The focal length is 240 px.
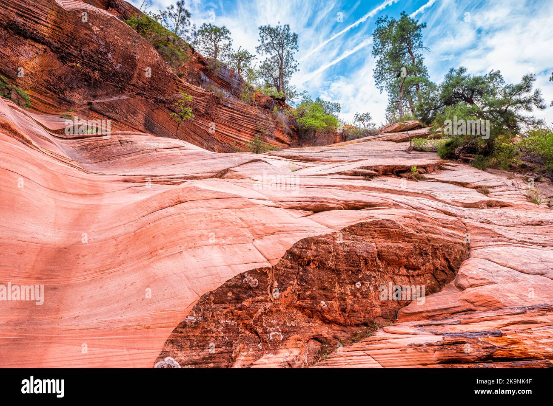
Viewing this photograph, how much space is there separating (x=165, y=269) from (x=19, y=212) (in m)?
3.34

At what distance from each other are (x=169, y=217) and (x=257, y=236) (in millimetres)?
1954

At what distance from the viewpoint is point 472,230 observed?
672 centimetres

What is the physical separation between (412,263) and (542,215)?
600 cm

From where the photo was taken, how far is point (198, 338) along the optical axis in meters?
3.74

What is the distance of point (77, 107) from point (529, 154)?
86.3 feet

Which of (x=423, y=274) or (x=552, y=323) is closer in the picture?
(x=552, y=323)

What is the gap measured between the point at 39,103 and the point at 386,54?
37.6 m

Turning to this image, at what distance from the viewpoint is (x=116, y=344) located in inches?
139

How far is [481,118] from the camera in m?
12.5

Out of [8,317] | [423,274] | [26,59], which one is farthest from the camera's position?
[26,59]

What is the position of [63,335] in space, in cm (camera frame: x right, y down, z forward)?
(-321, 200, 362)

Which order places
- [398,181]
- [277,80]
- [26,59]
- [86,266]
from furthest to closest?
[277,80] > [26,59] > [398,181] > [86,266]

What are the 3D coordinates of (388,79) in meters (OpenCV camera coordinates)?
(16.56, -18.32, 35.66)

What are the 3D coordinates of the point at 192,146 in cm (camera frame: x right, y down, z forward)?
(-430, -292, 1238)

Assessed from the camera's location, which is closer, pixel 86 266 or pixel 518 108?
pixel 86 266

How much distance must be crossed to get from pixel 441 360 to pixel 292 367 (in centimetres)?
224

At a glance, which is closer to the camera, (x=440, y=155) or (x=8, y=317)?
(x=8, y=317)

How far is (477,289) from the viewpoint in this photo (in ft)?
16.1

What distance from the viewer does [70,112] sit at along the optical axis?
44.2 ft

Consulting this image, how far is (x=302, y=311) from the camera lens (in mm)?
4633

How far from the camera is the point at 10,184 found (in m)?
4.93
